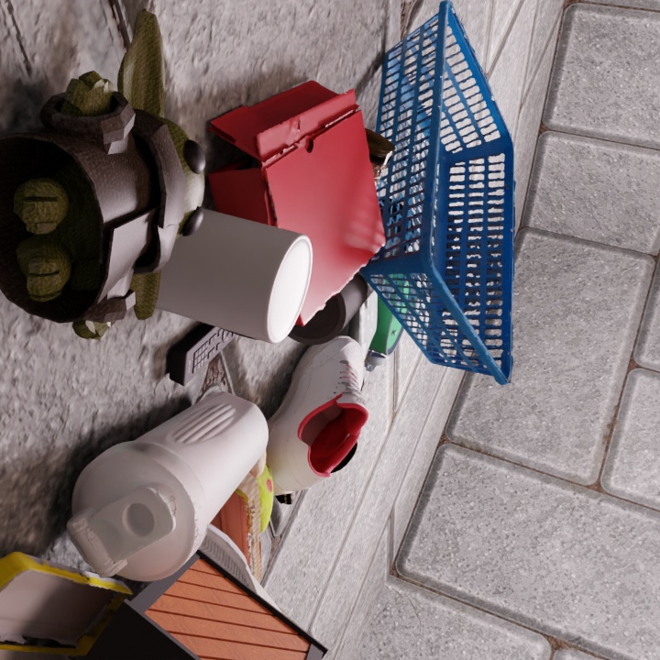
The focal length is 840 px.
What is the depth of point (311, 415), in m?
0.908
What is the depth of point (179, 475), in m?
0.591
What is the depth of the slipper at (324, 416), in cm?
109.0
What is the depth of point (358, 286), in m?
0.875
